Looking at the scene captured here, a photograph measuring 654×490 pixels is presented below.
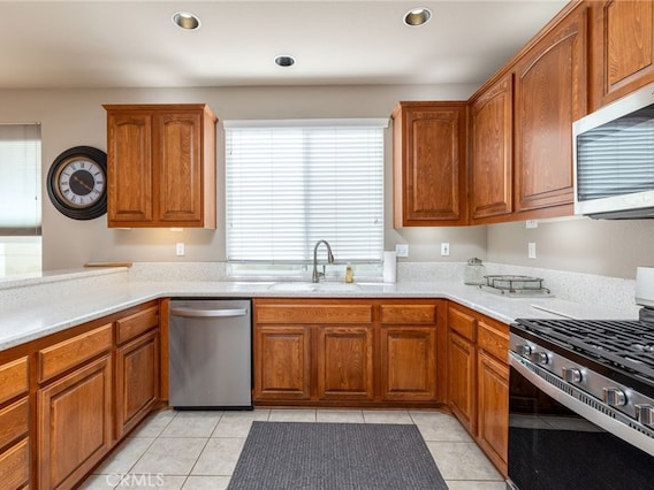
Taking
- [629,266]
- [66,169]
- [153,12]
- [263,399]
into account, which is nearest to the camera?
[629,266]

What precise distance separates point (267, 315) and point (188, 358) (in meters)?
0.65

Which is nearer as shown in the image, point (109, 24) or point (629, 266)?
point (629, 266)

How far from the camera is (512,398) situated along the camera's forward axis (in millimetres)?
1574

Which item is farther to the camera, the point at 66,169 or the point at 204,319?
the point at 66,169

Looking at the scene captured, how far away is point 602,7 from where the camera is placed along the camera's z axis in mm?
1533

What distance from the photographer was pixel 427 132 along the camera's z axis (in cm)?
284

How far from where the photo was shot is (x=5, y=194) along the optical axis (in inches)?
121

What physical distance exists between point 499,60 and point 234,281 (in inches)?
113

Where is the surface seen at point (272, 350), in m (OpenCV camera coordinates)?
(-0.41, 0.78, 2.52)

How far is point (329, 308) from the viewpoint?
2.53m

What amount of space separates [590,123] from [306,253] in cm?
219

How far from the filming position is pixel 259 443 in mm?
2132

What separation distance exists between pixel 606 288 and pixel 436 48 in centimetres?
195

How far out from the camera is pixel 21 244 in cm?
312

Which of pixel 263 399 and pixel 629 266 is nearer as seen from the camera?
pixel 629 266

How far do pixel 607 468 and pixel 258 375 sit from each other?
1.99 meters

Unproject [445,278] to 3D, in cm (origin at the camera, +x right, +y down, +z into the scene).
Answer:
(106, 31, 319)

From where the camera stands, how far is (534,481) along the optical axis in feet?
4.59

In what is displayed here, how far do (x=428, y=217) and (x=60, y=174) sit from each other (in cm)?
334

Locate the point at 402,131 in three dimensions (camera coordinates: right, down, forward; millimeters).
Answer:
(611, -931, 2864)

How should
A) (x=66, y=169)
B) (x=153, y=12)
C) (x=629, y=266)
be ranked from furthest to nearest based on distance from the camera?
1. (x=66, y=169)
2. (x=153, y=12)
3. (x=629, y=266)

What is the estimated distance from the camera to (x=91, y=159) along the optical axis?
310 cm
